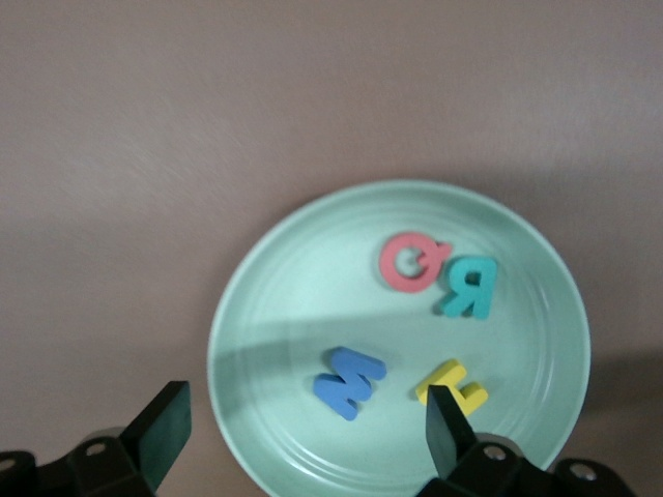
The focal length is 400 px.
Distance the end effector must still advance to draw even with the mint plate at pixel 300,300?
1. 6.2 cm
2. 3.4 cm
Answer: 1
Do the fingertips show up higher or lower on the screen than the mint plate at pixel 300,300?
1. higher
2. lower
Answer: 2
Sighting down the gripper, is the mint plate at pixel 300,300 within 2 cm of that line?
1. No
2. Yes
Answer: 1
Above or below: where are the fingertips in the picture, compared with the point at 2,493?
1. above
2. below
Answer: 1
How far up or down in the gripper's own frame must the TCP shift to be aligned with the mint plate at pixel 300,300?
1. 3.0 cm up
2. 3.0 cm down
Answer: 1
